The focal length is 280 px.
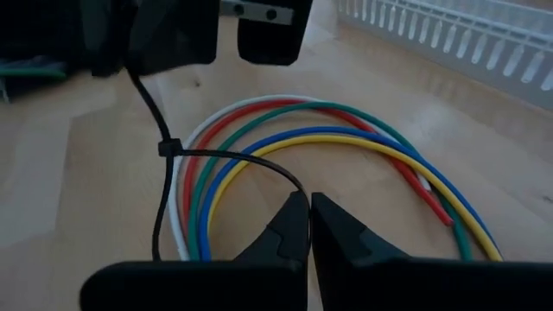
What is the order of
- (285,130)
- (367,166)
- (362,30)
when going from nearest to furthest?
(367,166) < (285,130) < (362,30)

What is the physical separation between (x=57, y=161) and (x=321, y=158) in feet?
0.705

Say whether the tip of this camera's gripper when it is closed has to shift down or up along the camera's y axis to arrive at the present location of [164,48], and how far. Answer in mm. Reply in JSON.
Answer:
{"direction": "up", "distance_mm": 63}

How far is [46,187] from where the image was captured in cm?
20.7

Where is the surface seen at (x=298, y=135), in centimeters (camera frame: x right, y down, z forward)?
(1.4, -1.5, 21.8)

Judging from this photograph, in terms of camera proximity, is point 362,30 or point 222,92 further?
point 362,30

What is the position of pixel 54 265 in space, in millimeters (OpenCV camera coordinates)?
(-132, 65, 162)

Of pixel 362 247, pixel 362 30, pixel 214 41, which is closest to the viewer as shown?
pixel 362 247

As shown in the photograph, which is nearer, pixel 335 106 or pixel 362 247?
pixel 362 247

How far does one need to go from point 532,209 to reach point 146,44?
0.228 m

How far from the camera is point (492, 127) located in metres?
0.218

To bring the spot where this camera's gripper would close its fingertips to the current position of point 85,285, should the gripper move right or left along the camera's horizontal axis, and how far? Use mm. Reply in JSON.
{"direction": "left", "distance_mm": 36}

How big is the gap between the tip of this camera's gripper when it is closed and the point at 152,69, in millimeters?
81

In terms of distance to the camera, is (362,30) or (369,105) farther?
(362,30)

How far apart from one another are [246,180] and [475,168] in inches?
6.34

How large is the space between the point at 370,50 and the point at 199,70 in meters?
0.196

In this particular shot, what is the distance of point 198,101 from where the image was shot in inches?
10.71

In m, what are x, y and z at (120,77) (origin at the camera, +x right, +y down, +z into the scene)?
(-0.186, -0.091, 0.324)

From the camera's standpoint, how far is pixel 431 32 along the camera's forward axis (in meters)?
0.272

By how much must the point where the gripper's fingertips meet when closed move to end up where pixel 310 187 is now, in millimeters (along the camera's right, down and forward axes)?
(10, 3, 82)

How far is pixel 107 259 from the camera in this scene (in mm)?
163

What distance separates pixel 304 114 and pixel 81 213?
0.594ft

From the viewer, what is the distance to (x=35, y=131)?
260 mm

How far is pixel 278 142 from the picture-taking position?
8.40 inches

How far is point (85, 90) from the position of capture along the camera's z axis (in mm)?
309

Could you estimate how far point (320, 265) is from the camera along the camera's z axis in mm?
86
